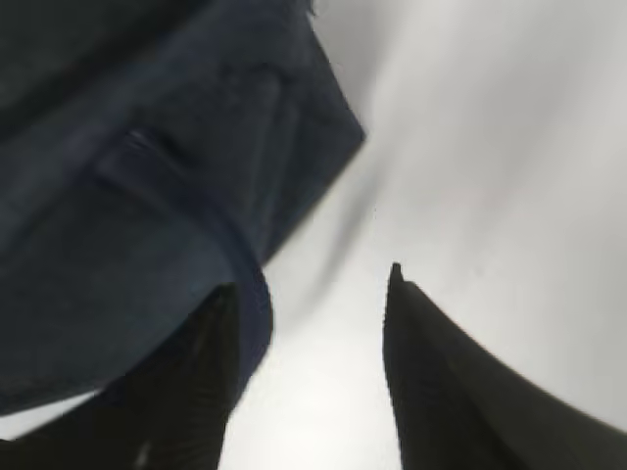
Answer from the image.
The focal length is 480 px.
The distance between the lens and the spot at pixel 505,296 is 27 centimeters.
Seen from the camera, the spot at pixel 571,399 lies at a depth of 26 centimeters.
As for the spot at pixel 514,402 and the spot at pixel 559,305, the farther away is the spot at pixel 559,305.
